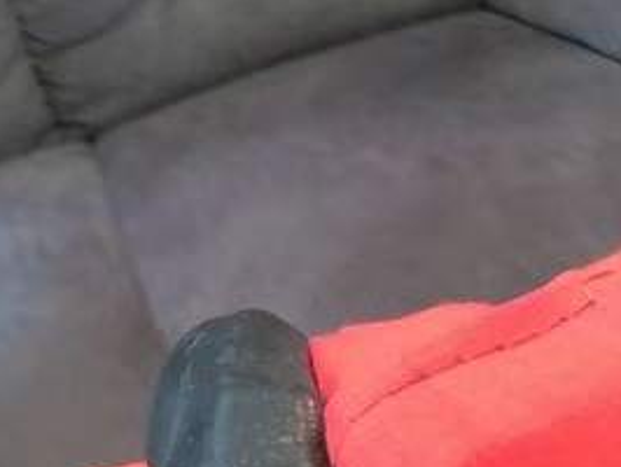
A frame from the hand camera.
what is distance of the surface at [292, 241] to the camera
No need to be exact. 26 inches
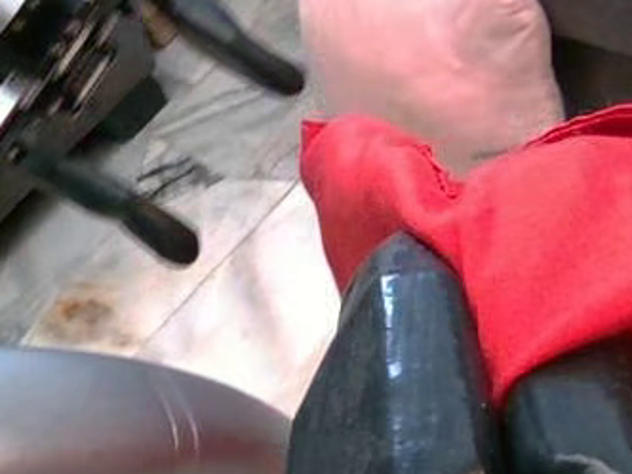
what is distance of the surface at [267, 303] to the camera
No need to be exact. 42 inches
